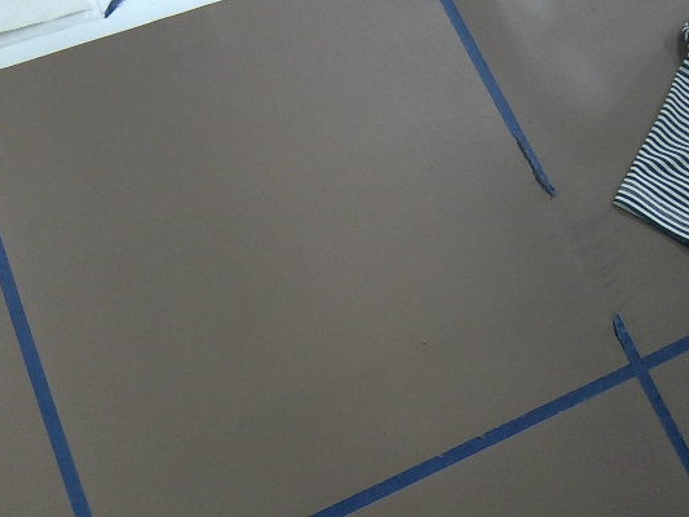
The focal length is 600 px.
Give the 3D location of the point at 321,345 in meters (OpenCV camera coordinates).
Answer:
(-0.017, 0.063, 0.432)

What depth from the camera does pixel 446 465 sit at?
419 mm

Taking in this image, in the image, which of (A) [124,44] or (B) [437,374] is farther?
(A) [124,44]

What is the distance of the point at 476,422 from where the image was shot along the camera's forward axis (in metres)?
0.429

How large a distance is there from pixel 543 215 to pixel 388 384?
0.182m

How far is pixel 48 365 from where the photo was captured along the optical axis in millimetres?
411

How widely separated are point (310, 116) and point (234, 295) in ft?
0.506

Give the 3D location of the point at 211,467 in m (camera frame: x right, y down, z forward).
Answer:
(-0.090, 0.142, 0.404)

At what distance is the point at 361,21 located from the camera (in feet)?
1.653

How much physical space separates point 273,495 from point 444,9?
410 mm

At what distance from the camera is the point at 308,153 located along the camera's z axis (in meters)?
0.469

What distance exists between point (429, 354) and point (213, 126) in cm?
24.0

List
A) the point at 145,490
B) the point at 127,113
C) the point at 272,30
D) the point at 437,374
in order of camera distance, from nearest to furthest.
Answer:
the point at 145,490 → the point at 437,374 → the point at 127,113 → the point at 272,30

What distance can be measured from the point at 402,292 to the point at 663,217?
222 millimetres

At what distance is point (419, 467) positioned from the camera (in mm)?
417

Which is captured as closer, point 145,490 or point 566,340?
point 145,490

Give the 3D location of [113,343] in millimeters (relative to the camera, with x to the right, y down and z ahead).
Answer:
(-162, 59, 419)

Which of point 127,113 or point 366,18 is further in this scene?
point 366,18

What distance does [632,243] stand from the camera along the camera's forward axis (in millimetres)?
476

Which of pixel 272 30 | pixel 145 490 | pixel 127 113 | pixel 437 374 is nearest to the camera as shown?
pixel 145 490

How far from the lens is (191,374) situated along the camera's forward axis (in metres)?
0.419

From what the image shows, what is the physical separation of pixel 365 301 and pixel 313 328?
0.043 m

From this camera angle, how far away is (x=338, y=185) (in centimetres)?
46.5
